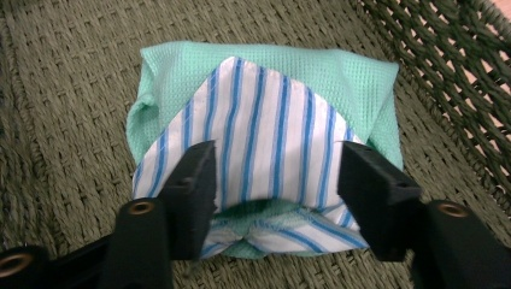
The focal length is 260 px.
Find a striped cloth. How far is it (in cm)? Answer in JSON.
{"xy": [277, 130], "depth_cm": 13.5}
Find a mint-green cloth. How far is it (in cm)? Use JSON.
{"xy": [352, 78], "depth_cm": 15.6}
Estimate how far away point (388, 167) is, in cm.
8.0
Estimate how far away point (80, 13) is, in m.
0.200
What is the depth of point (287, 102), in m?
0.139
